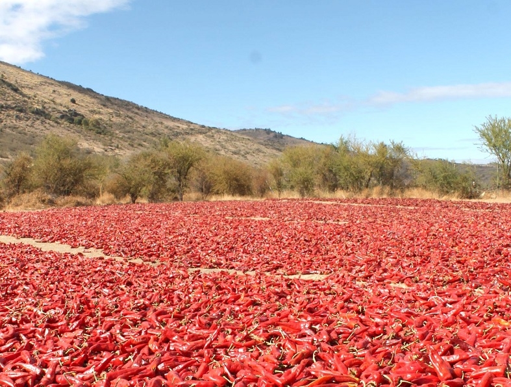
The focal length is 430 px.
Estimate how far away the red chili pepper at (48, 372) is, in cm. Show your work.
Edges: (56, 360), (42, 385)
Real size ≈ 24.7 cm
Apparent size = √((56 − 42)² + (385 − 360)²) = 29 px
Depth = focal length × real size / apparent size = 430 × 24.7 / 29 = 366.2 cm
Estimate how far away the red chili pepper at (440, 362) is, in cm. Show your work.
Edges: (429, 345), (447, 379)
Real size ≈ 28.9 cm
Apparent size = √((447 − 429)² + (379 − 345)²) = 38 px
Depth = focal length × real size / apparent size = 430 × 28.9 / 38 = 327.0 cm
